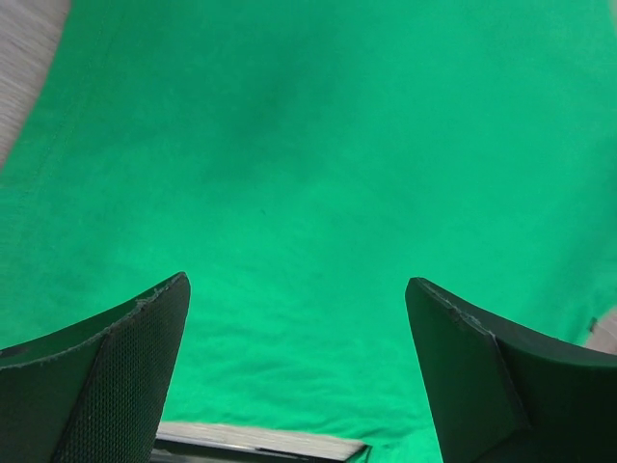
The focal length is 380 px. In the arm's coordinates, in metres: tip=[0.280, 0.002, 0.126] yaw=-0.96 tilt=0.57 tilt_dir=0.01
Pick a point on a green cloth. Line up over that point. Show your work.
Green cloth: pixel (307, 154)
Spot straight below the gripper: (244, 196)
Error right in the picture ~ 0.042 m
Error up in the picture ~ 0.024 m
Picture right, in the arm's axes = (cos(yaw), sin(yaw)) = (cos(-0.96), sin(-0.96)) = (0.574, -0.819)
Picture up, in the arm's axes = (-sin(yaw), cos(yaw)) = (0.819, 0.574)
Move = error right * picture right + error up * picture up = 0.042 * (0.574, -0.819) + 0.024 * (0.819, 0.574) = (0.044, -0.021) m
New position = tip + move = (0.280, 0.002) + (0.044, -0.021) = (0.324, -0.019) m
Distance to move = sqrt(0.044**2 + (-0.021)**2) = 0.049 m
Lined up before moving (within 0.02 m)? 0.049 >= 0.02, so no
